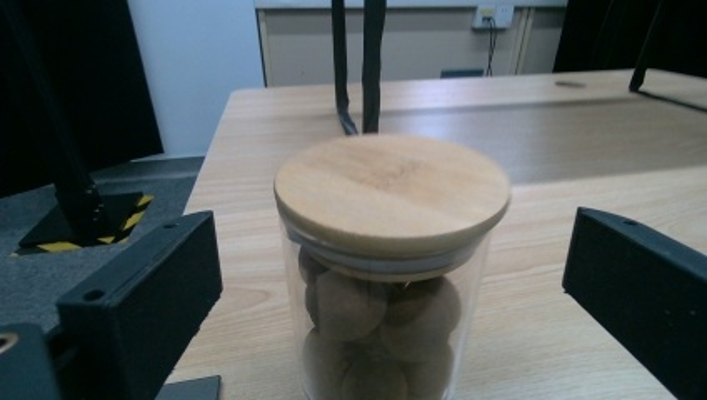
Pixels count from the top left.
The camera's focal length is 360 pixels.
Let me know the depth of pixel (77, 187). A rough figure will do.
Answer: 125 cm
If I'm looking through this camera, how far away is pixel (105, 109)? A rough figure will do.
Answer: 138 cm
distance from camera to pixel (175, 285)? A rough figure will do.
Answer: 7 cm
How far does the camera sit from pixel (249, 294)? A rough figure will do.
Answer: 19 cm
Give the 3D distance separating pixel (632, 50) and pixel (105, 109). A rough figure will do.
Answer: 204 cm
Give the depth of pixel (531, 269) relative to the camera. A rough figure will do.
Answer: 21 cm
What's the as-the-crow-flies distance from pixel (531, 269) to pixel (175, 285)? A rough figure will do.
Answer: 20 cm
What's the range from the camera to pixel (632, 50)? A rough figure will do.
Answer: 139 cm
